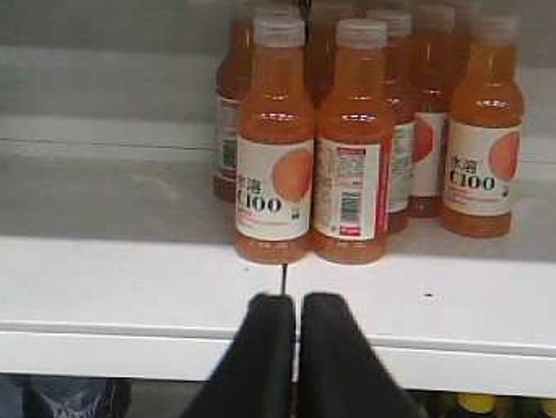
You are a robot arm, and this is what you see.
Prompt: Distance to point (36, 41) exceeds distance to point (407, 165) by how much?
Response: Close to 13.3 centimeters.

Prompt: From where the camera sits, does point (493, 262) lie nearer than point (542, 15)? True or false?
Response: True

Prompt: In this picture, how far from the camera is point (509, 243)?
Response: It's roughly 71.9 centimeters from the lens.

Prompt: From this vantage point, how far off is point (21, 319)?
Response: Looks like 57.8 centimeters.

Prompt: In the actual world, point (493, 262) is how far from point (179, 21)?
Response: They're about 39.9 centimeters apart.

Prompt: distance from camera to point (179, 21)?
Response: Estimated at 83.0 centimeters.

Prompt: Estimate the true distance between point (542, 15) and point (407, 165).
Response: About 24.7 centimeters apart.

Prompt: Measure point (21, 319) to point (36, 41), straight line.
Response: The distance is about 37.4 centimeters.

